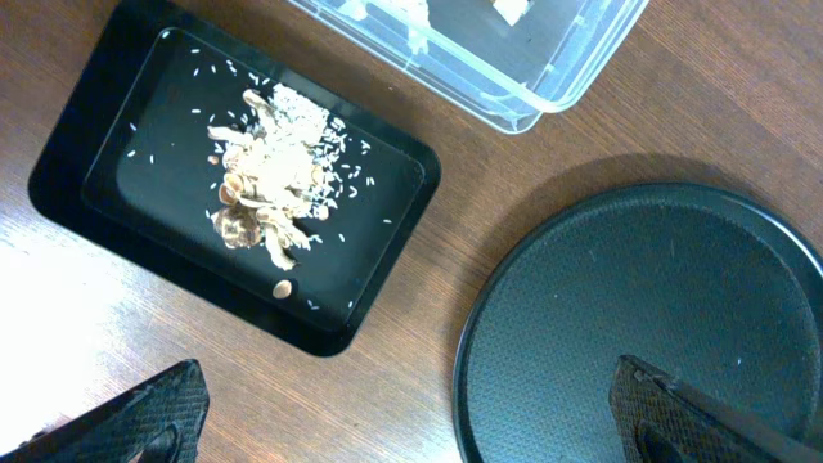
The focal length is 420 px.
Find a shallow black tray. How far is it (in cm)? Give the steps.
Pixel: (79, 167)
Edges: (73, 92), (397, 259)
Span in pixels = sqrt((397 - 73)**2 + (259 - 92)**2) = 365 px
Real span ~ 28.1 cm
Distance from the camera = focal length * real span / span in pixels = 420 * 28.1 / 365 = 32.3 cm
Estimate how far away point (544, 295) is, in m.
0.375
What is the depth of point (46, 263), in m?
0.356
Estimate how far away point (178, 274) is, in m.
0.346
